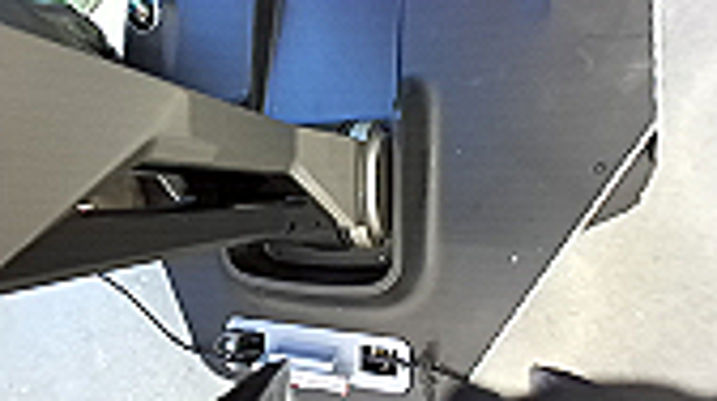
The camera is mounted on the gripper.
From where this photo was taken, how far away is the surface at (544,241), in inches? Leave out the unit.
13.5
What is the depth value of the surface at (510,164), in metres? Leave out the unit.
0.362
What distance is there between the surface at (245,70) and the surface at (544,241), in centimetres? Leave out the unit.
40.5
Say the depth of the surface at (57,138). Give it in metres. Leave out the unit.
0.129
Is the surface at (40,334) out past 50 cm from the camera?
yes
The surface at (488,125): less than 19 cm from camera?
no
